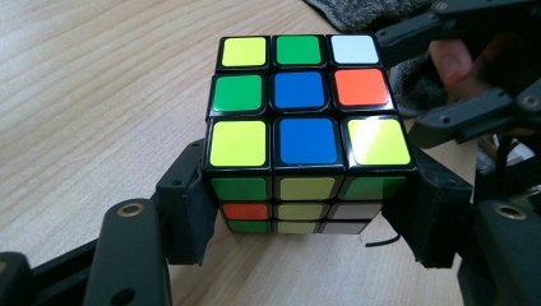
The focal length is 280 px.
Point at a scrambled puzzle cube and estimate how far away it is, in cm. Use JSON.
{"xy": [309, 162], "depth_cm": 6.6}
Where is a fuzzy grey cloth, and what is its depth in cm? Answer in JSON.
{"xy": [357, 15], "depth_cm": 23.1}
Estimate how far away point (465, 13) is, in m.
0.14
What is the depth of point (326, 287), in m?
0.12
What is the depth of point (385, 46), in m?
0.14
